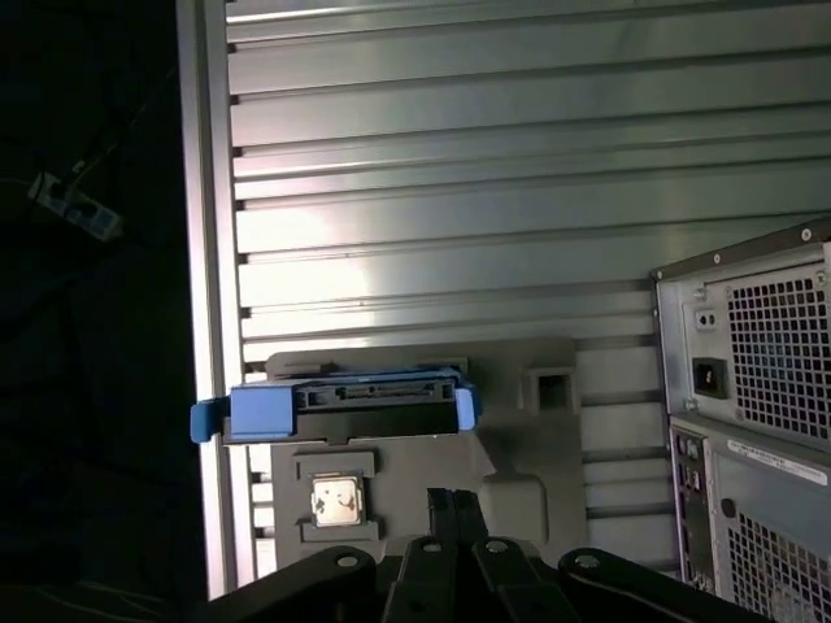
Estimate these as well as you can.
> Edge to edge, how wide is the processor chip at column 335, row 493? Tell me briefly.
0.034 m or so.
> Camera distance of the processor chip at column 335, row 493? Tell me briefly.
Depth: 0.348 m.
